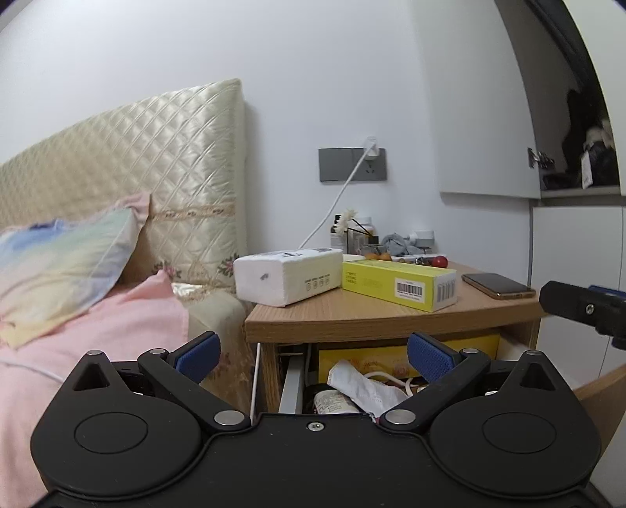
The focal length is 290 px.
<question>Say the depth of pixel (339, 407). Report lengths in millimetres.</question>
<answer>It's roughly 292 mm from the lens.</answer>
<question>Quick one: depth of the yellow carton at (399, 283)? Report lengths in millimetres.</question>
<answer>Approximately 330 mm.</answer>
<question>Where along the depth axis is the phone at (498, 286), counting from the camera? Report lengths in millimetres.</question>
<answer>Depth: 349 mm.</answer>
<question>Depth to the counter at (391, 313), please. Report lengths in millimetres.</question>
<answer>Looks like 306 mm.</answer>
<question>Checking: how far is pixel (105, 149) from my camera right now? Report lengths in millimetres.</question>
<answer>It's roughly 573 mm from the lens.</answer>
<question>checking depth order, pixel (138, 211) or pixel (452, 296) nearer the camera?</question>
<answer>Should be pixel (452, 296).</answer>
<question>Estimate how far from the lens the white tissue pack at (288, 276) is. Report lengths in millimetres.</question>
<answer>It's about 335 mm away.</answer>
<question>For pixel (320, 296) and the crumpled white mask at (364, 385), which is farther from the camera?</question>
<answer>Pixel (320, 296) is deeper.</answer>
